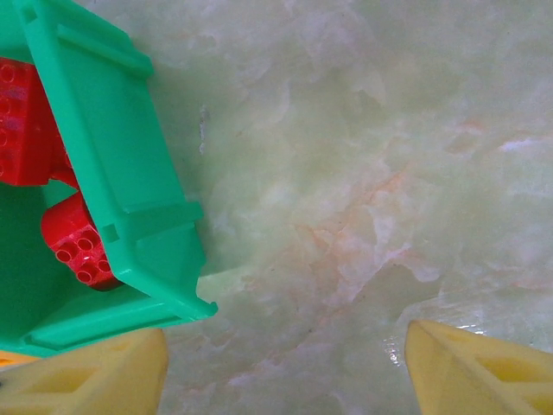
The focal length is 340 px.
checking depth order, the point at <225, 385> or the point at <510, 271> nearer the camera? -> the point at <510, 271>
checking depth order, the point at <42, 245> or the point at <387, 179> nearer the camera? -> the point at <387, 179>
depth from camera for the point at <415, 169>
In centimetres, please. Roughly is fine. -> ~17cm
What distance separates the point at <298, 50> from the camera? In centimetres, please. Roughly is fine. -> ~18cm
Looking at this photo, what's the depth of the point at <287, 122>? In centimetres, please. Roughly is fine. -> ~19cm
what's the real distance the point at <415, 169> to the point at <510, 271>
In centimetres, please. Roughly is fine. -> ~7cm
